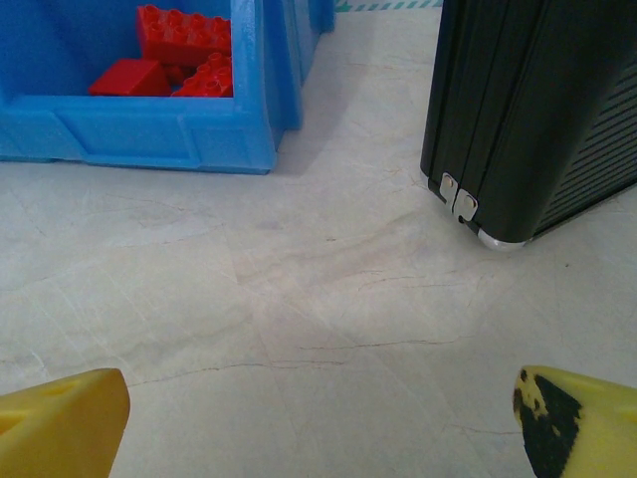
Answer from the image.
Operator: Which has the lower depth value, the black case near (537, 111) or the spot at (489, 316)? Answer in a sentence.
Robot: Comparing the black case near (537, 111) with the spot at (489, 316), the nearer to the camera is the black case near (537, 111).
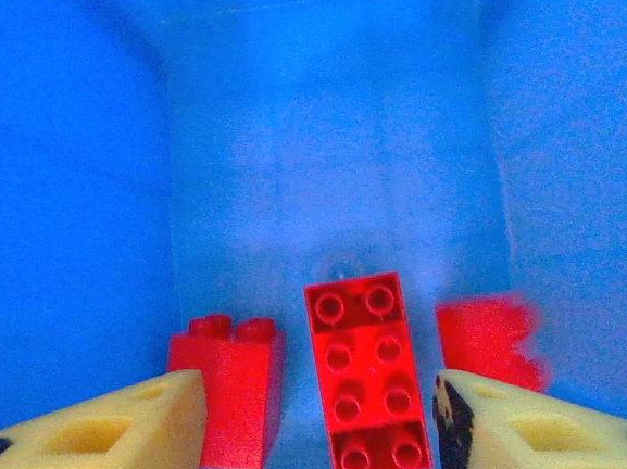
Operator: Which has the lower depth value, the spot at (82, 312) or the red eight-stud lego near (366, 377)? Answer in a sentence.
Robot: Comparing the spot at (82, 312) with the red eight-stud lego near (366, 377), the nearer to the camera is the spot at (82, 312).
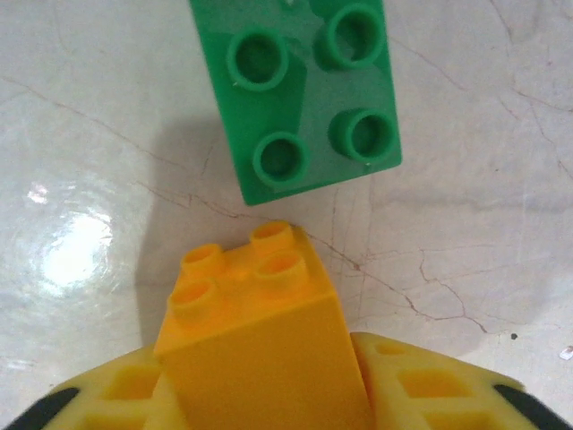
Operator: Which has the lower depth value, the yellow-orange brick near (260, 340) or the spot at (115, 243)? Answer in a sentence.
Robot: Comparing the yellow-orange brick near (260, 340) with the spot at (115, 243), the nearer to the camera is the yellow-orange brick near (260, 340).
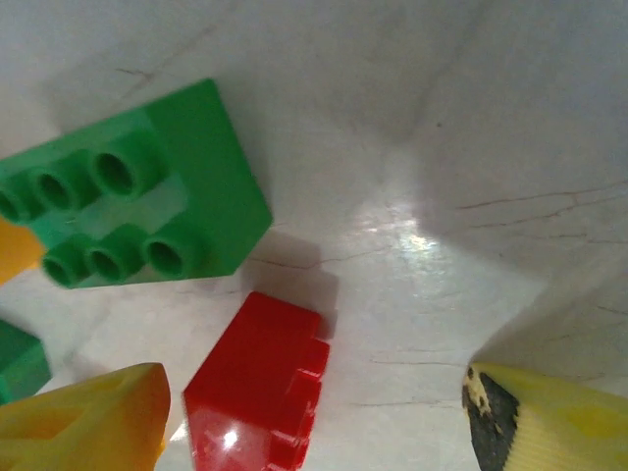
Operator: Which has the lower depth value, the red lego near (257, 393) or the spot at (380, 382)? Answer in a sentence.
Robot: Comparing the red lego near (257, 393) with the spot at (380, 382), the nearer to the camera is the red lego near (257, 393).
